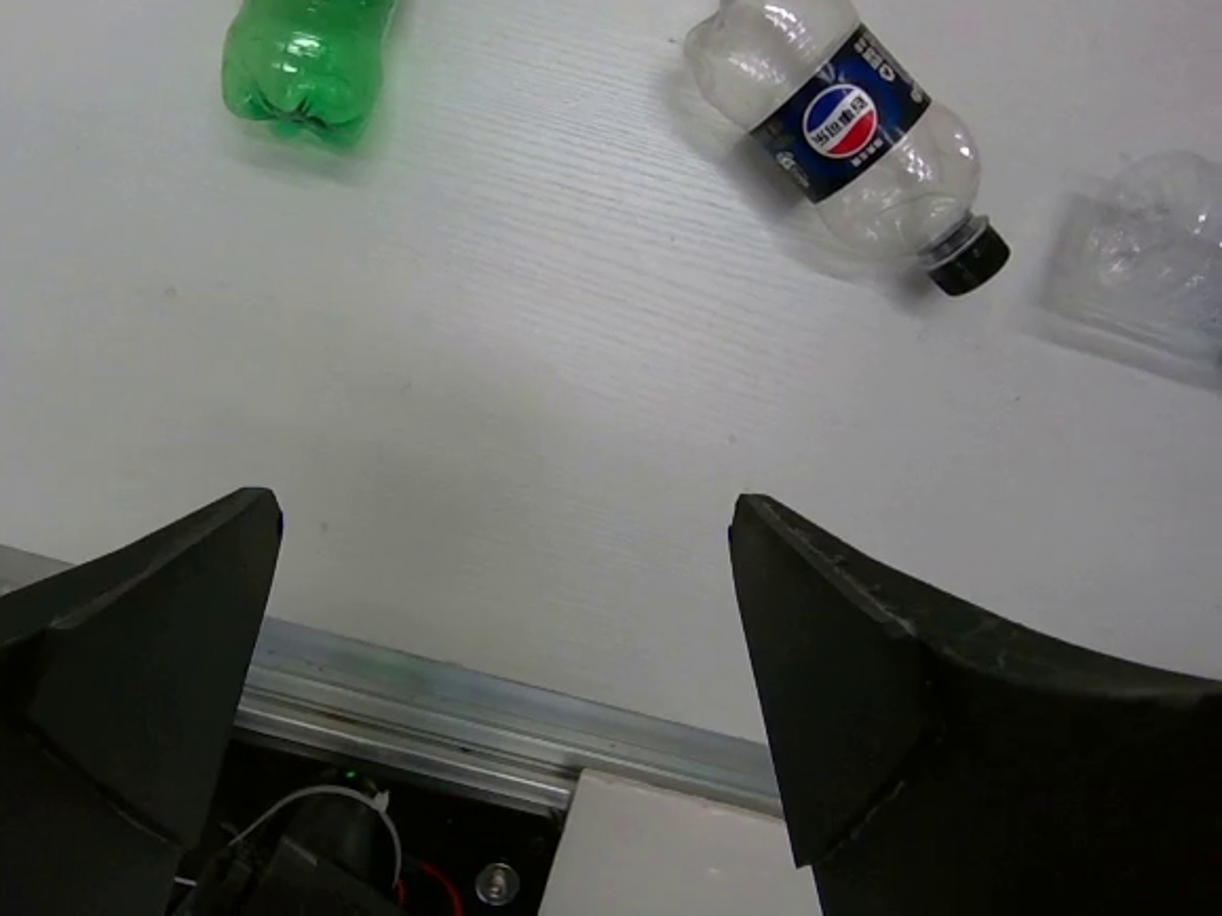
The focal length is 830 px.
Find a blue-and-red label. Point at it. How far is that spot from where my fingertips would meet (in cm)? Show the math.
Where the fingertips would meet: pixel (500, 510), depth: about 14.9 cm
Blue-and-red label: pixel (849, 115), depth: about 31.0 cm
Ahead = object depth - fingertip depth = 31.0 - 14.9 = 16.1 cm
Right of the fingertips: about 12.5 cm
Down from the fingertips: about -13.1 cm
Straight-line distance = sqrt(ahead^2 + right^2 + down^2) = sqrt(16.1^2 + 12.5^2 + (-13.1)^2) = 24.2 cm
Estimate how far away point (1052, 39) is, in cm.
36.5
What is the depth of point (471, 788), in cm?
37.9
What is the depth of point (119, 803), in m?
0.096
